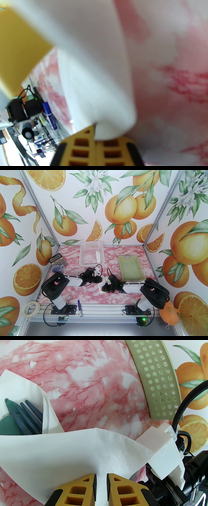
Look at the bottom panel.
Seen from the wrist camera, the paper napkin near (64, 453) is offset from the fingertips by 0.8 inches left.
